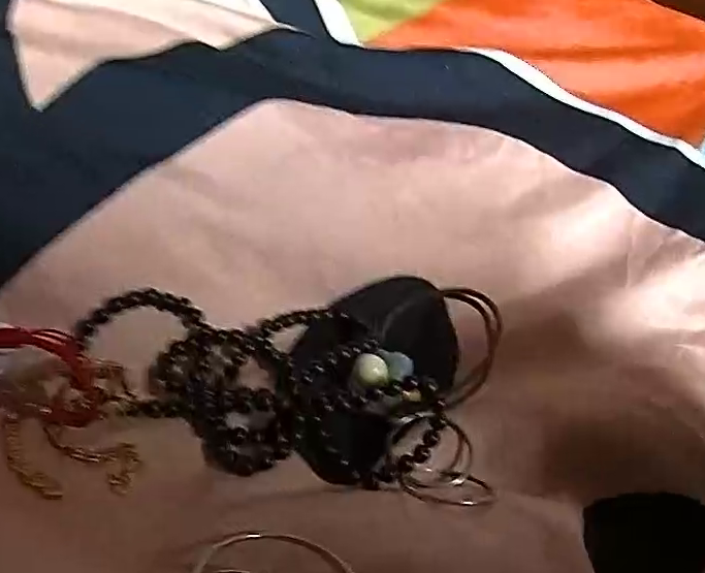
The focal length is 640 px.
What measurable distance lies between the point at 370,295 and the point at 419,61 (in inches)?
6.78

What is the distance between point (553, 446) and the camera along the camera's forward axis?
8.55 inches

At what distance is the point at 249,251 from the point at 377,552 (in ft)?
0.384

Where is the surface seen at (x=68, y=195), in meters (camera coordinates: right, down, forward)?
(-0.092, -0.034, 0.196)

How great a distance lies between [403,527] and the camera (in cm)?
16.5

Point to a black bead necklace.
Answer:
[248, 402]

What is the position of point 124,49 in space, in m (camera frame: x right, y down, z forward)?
(-0.086, -0.101, 0.236)

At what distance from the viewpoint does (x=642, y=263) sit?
0.977 feet

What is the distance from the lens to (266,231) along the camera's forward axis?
233mm

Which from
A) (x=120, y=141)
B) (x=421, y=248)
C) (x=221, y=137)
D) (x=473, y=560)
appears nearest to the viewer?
(x=473, y=560)

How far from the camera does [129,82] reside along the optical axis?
0.223 m

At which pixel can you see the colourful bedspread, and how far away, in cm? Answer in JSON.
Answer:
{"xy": [403, 154], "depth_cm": 28.2}

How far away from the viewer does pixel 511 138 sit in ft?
1.092

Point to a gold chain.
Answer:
(71,458)

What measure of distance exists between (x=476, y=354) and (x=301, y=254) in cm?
8.1

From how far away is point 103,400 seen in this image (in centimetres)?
18.0

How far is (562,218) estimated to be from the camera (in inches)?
12.02

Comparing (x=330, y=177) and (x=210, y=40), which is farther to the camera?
(x=210, y=40)

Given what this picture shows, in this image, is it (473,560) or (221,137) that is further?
(221,137)
